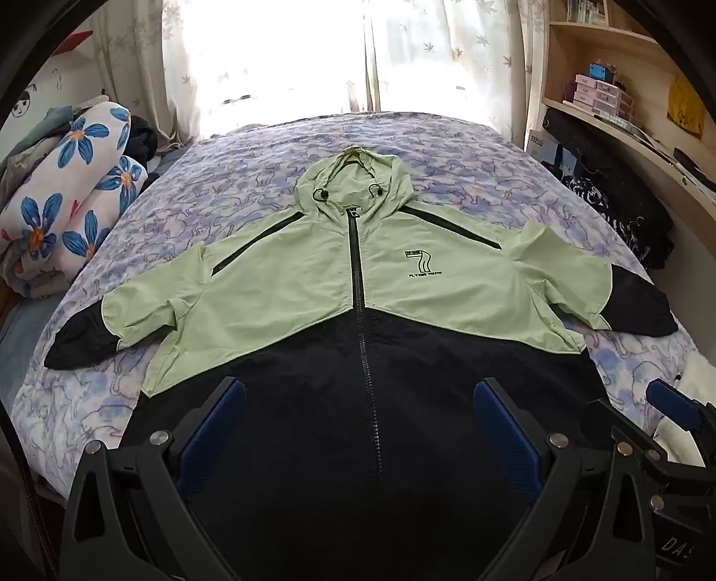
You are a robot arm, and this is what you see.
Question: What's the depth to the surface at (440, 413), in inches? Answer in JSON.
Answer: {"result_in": 9.1}

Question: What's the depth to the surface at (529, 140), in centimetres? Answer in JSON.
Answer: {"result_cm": 107.0}

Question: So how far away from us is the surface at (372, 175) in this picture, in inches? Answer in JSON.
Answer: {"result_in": 23.9}

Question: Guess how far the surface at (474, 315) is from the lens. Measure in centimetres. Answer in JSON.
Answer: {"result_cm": 32.3}

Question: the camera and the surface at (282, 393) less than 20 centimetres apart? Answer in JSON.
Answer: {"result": false}

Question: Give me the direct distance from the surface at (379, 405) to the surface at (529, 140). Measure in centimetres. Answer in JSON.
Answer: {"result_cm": 156.3}

